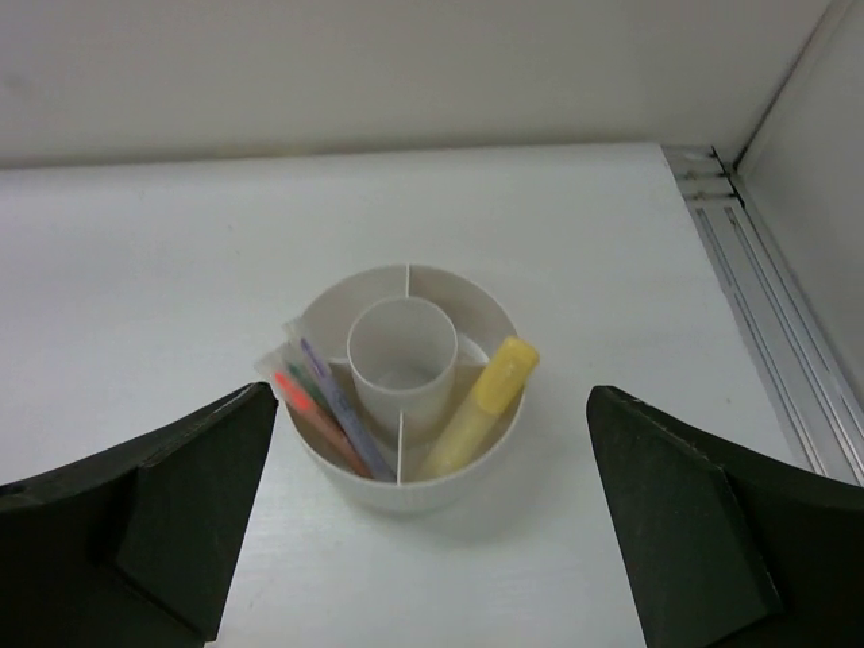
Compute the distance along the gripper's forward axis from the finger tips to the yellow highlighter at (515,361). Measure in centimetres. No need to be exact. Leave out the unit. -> 10
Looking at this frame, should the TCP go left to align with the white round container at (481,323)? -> no
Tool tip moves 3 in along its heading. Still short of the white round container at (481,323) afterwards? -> yes
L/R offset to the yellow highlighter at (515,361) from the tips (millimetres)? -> 48 right
